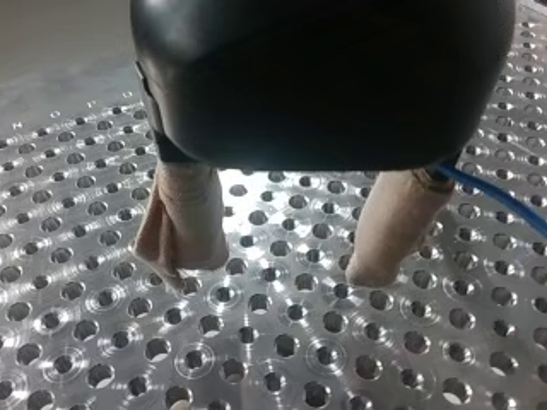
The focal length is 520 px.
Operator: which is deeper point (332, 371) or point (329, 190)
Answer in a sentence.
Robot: Between point (332, 371) and point (329, 190), the greater distance from the camera belongs to point (329, 190).
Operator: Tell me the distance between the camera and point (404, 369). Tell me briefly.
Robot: From the lens, point (404, 369) is about 172 mm away.
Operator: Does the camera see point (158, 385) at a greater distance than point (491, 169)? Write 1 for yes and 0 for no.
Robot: 0
